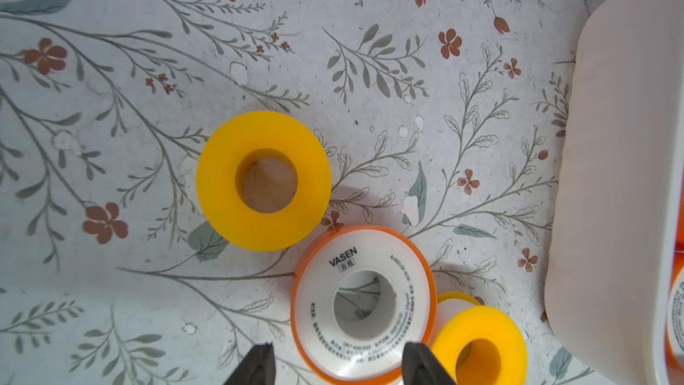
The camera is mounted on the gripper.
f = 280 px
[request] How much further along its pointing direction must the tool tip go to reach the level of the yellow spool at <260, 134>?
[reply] 6.2 centimeters
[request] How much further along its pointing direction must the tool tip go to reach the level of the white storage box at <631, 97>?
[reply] 8.3 centimeters
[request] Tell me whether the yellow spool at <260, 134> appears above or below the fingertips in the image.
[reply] above
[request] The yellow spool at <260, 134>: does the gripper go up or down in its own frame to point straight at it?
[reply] up
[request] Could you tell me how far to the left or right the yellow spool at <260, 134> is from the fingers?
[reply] 3.8 centimeters to the left
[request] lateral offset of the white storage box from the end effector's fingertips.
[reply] 14.1 centimeters to the right
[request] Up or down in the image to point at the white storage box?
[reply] up
